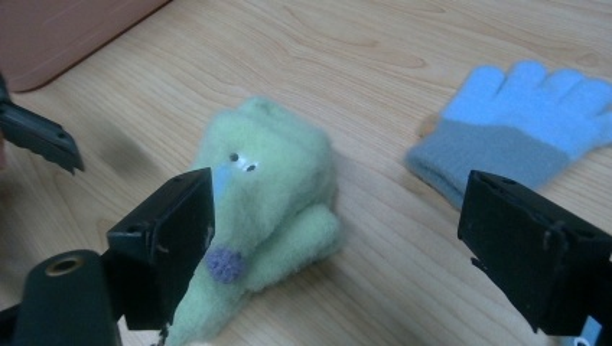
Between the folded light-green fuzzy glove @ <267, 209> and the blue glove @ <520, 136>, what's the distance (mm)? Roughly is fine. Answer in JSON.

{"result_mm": 144}

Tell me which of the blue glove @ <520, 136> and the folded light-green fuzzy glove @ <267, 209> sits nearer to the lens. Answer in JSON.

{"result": "folded light-green fuzzy glove"}

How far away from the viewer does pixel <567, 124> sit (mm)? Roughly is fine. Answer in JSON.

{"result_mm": 174}

